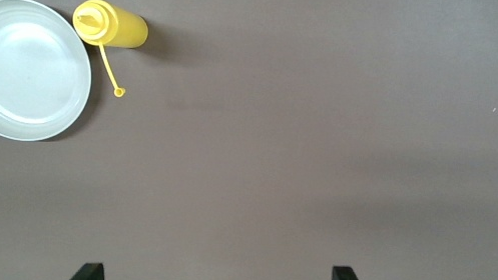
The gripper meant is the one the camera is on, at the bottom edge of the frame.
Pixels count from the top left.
### vertical gripper-frame offset to the yellow plastic squeeze bottle? A rough figure will do.
up 6 inches

### The yellow plastic squeeze bottle, left or right of the fingertips, and how much? A rough figure will do.
left 5 inches

### How far in front of the tool tip does the yellow plastic squeeze bottle sit along the approach axis, ignoring sideways offset? A rough figure will do.
approx. 10 inches

